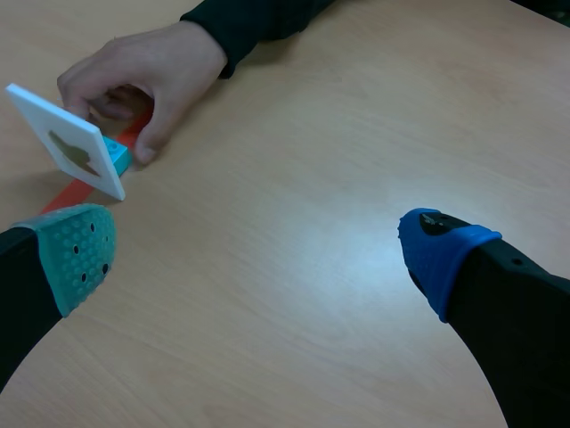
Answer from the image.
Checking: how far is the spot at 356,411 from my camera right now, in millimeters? 252 millimeters
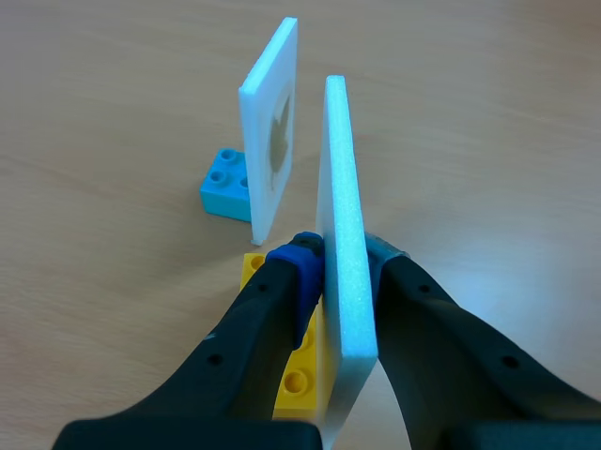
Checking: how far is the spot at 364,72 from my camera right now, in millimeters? 281 millimeters
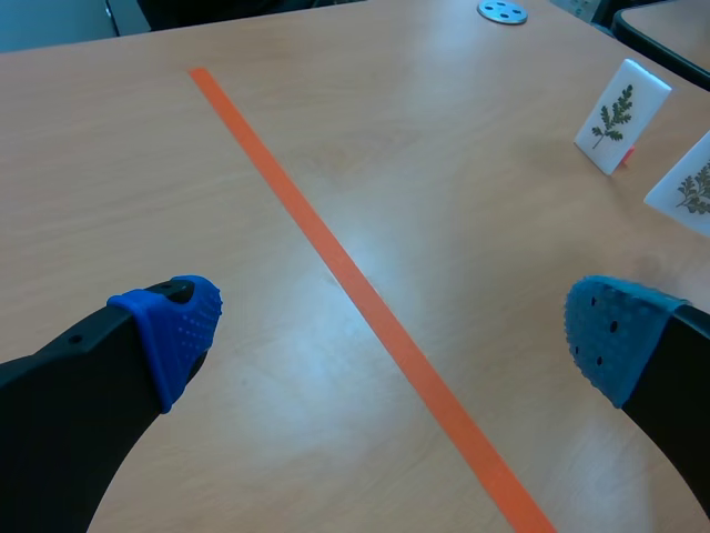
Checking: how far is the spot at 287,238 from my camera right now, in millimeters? 332 millimeters
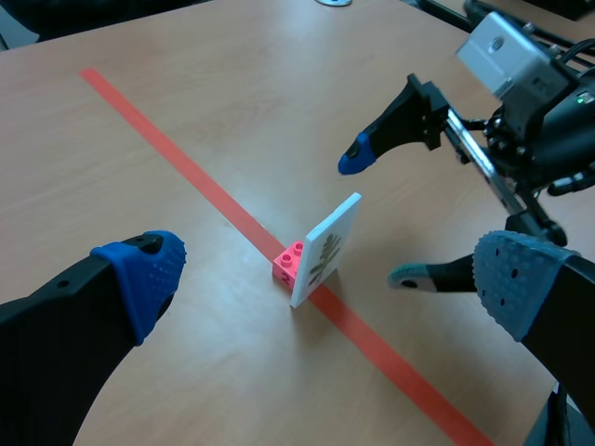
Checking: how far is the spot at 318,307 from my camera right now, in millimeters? 294 millimeters
